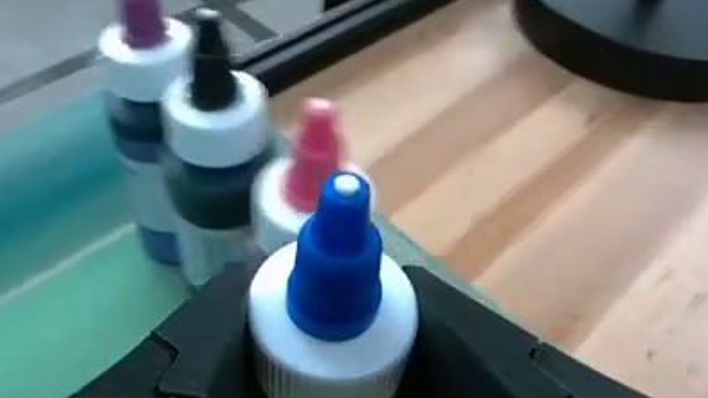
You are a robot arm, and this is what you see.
How far from the camera would you say the surface at (27, 44) is, in centimetres?
168 cm
The surface at (276, 245) vs the surface at (420, 215): is the first one nearer the camera?
Yes
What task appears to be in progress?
The gripper appears to be picking up or placing a bottle with a blue tip.
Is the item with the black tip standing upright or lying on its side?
The item with the black tip is standing upright.
Where along the depth axis is the blue-capped food coloring bottle at (334, 308), counting from the camera, in centimetres?
8 cm
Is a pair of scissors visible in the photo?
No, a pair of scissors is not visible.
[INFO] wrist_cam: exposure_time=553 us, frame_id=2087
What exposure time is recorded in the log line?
553 us
How far from the camera would you say the surface at (307, 253) is, in centimetres?
8 cm
